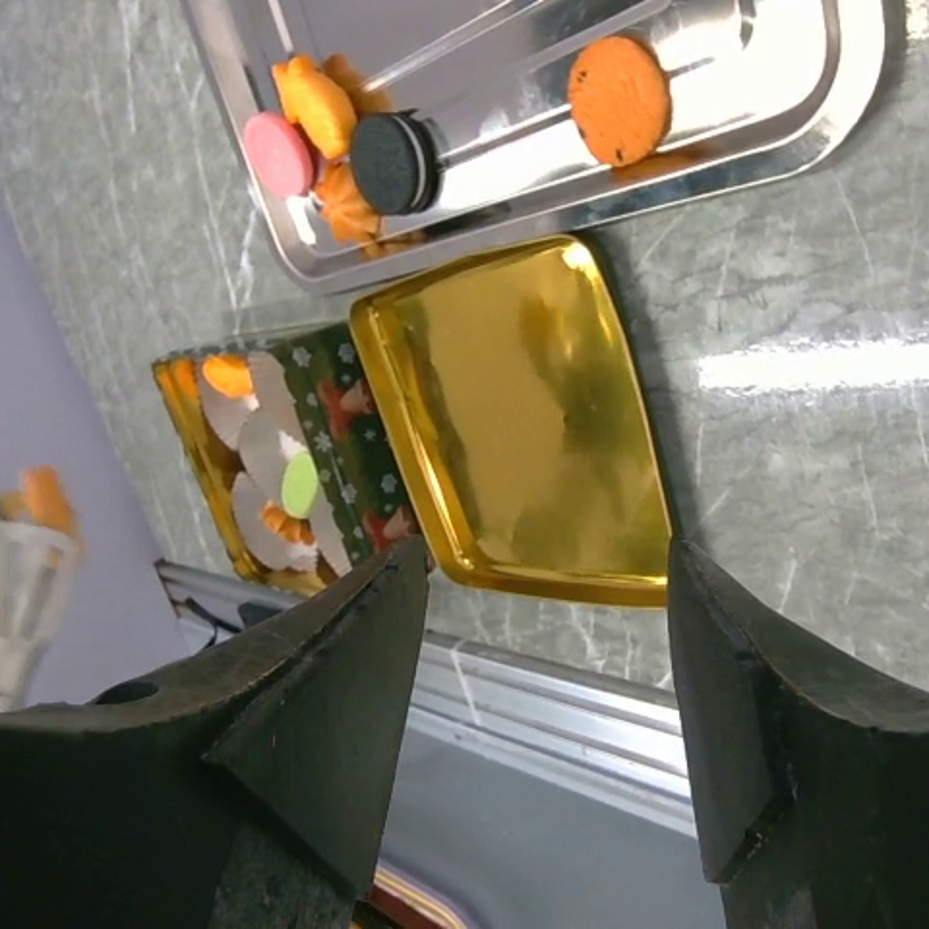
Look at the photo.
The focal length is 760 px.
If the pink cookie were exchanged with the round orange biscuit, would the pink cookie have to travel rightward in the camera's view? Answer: Yes
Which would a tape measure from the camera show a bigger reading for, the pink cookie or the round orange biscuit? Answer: The pink cookie
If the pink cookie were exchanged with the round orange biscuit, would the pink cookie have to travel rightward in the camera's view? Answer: Yes
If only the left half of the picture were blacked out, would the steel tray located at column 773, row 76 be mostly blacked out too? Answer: No
